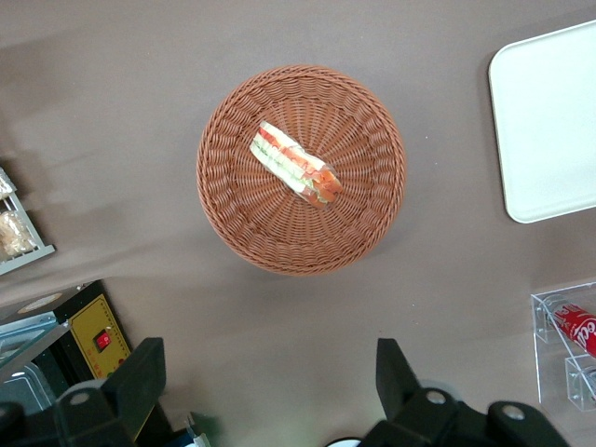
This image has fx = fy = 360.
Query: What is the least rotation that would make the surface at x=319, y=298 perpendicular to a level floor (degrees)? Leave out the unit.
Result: 90
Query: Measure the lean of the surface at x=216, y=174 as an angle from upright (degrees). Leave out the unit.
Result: 33
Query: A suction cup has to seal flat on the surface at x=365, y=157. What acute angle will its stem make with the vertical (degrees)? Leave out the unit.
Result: 5
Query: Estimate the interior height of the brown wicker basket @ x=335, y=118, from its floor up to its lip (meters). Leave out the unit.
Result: 0.05
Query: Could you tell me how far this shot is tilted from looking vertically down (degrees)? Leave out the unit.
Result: 13
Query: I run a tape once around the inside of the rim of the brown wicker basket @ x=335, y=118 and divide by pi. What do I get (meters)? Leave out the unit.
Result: 0.27
